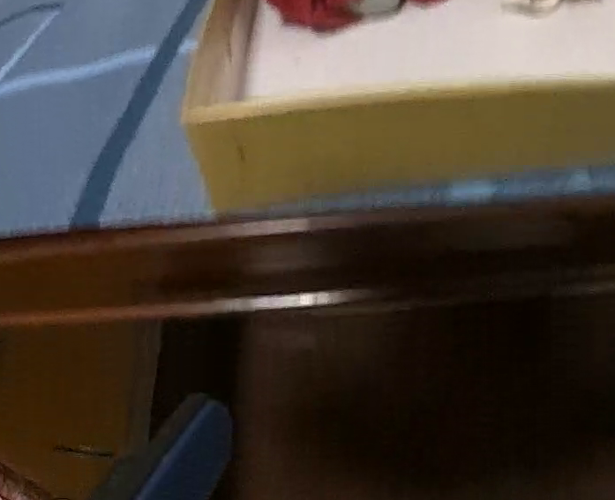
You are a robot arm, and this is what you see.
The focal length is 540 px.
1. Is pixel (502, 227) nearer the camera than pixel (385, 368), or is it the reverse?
Pixel (502, 227)
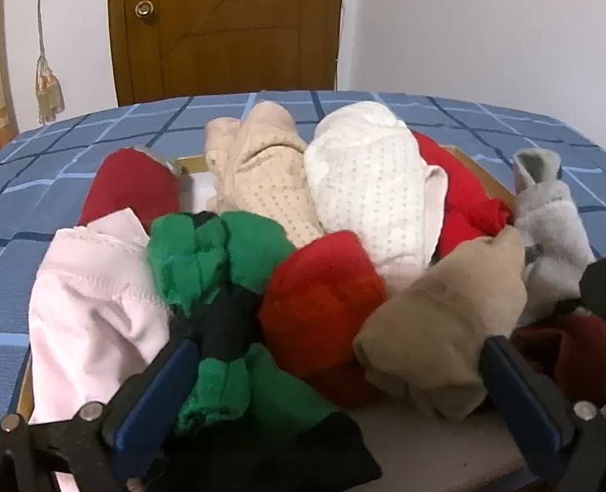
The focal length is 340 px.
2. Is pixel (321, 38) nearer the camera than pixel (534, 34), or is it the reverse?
Pixel (534, 34)
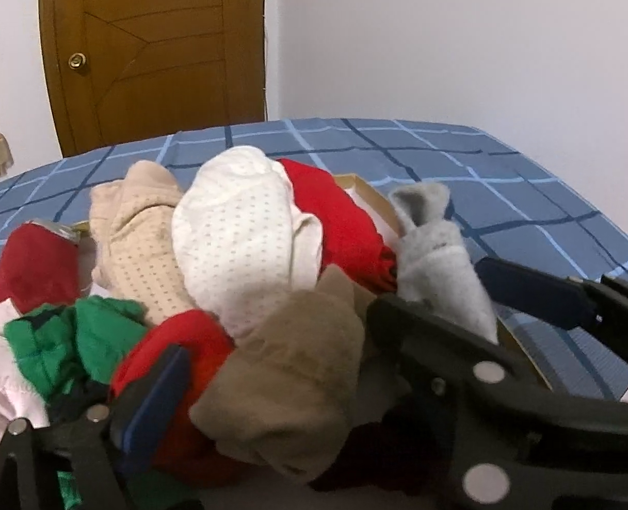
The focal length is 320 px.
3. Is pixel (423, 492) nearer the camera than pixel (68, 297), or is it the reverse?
Pixel (423, 492)
